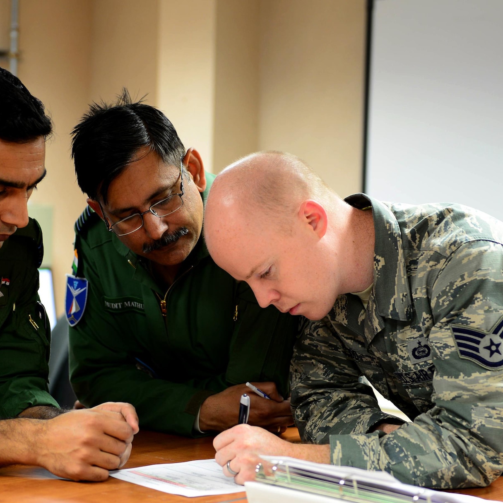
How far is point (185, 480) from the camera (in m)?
1.497
